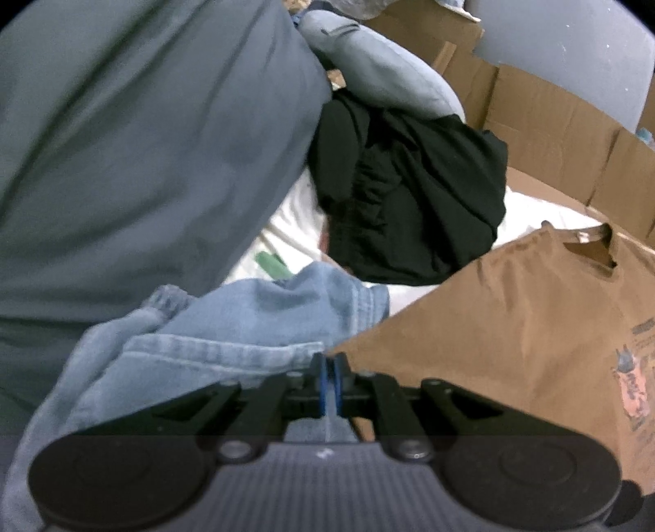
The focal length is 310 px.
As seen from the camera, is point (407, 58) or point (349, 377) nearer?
point (349, 377)

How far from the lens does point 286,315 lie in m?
0.174

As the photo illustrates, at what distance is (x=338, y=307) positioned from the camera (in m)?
0.180

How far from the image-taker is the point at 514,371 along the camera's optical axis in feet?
0.736

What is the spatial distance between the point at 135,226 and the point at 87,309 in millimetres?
67

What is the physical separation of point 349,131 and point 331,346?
24.7cm

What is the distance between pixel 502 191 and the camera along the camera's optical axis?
1.039 ft

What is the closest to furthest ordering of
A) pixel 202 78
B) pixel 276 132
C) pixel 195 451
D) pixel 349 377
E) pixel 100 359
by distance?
pixel 195 451, pixel 349 377, pixel 100 359, pixel 202 78, pixel 276 132

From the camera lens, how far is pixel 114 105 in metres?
0.132

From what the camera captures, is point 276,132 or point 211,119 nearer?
point 211,119

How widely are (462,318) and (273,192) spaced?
22.2 cm

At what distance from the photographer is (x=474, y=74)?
0.415 metres

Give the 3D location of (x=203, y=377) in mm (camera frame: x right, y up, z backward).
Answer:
(-60, -46, -139)

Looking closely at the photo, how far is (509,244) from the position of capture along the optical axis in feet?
1.007

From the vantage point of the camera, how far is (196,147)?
0.681 ft

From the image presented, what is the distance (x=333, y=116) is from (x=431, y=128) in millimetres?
124

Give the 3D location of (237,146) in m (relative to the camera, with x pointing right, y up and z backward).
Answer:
(-0.075, 0.124, -0.239)

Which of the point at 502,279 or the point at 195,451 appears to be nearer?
the point at 195,451

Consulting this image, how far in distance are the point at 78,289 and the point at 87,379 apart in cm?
6.2

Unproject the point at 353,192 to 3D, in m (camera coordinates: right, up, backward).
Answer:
(0.034, 0.098, -0.303)

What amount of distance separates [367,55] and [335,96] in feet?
0.237

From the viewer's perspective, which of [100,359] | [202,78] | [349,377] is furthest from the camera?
[202,78]

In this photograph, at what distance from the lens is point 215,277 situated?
10.77 inches
